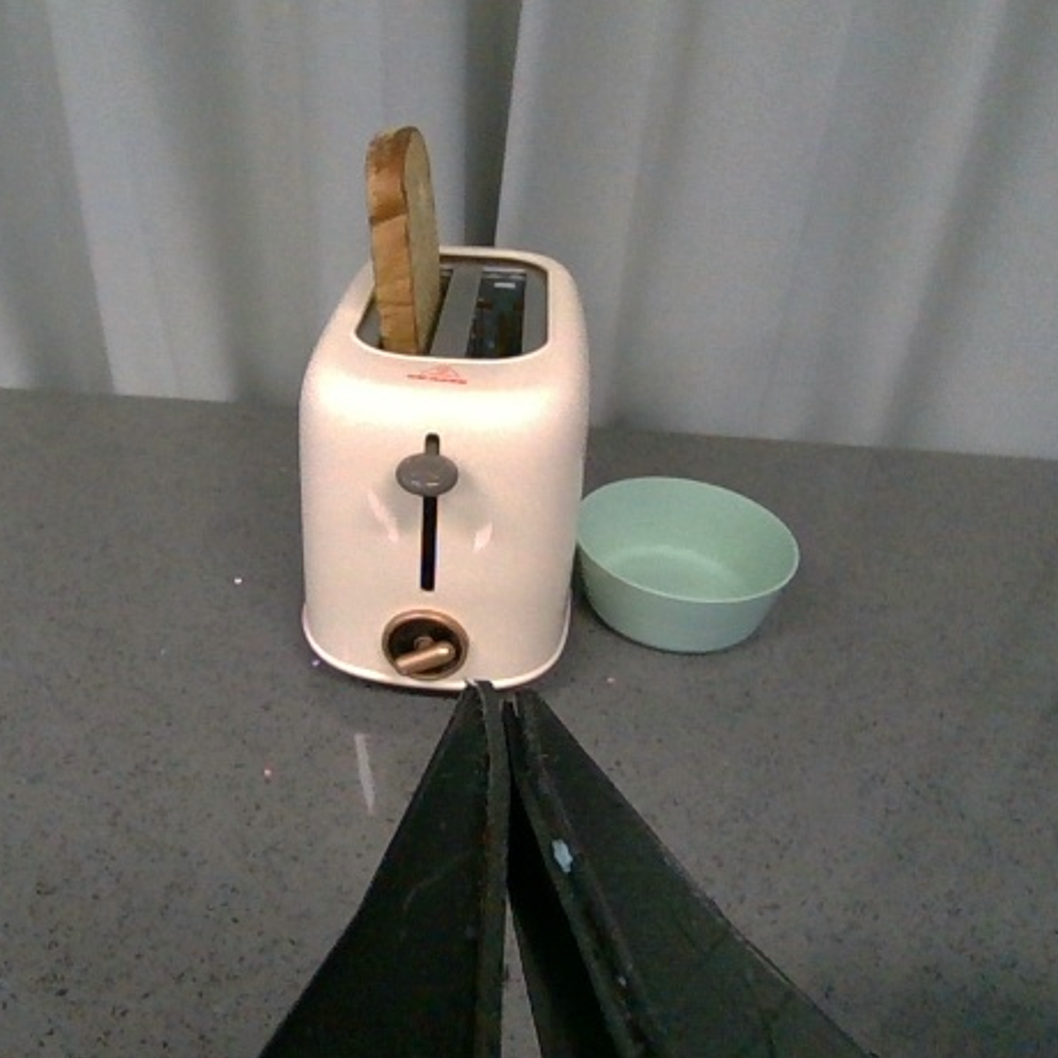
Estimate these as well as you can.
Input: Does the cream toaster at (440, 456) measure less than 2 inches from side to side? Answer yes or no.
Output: No.
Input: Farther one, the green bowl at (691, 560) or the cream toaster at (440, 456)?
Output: That's the green bowl.
